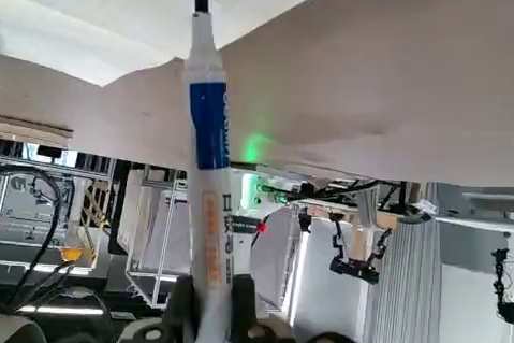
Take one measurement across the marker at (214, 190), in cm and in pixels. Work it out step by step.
Actual size: about 1.4 cm
Endpoints: (188, 191), (230, 190)
Size in the image = sqrt((230 - 188)^2 + (191 - 190)^2) = 42 px
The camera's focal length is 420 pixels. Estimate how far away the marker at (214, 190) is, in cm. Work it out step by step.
Distance = focal length * actual size / size in the image = 420 * 1.4 / 42 = 14.0 cm
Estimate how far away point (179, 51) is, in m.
0.234
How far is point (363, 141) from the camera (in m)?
0.454
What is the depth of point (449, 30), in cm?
18.7
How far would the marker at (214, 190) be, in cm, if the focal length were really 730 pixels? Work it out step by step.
Distance = focal length * actual size / size in the image = 730 * 1.4 / 42 = 24.3 cm
